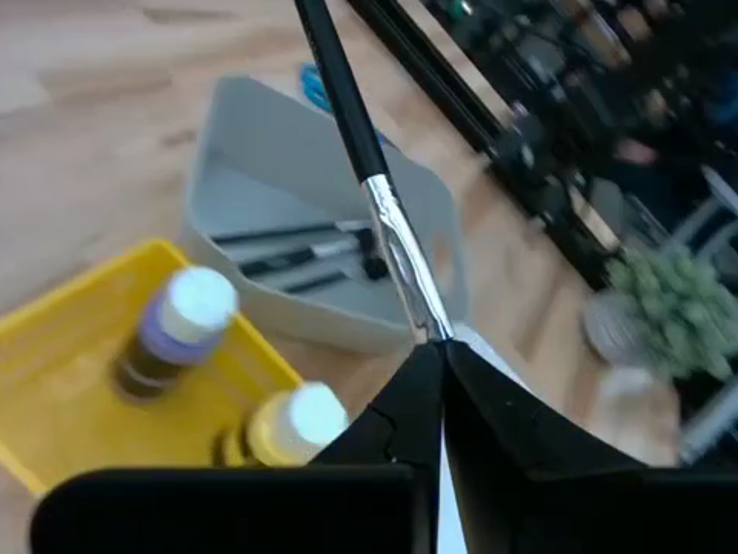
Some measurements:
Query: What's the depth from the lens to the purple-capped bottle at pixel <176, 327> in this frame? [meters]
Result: 0.206 m.
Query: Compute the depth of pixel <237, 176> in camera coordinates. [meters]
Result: 0.384 m.
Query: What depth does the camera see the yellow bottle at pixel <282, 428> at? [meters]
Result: 0.210 m.
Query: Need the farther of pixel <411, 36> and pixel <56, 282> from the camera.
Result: Pixel <411, 36>.
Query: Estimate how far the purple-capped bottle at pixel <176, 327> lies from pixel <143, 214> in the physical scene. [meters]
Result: 0.152 m.
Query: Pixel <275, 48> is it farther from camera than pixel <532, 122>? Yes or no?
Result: No.
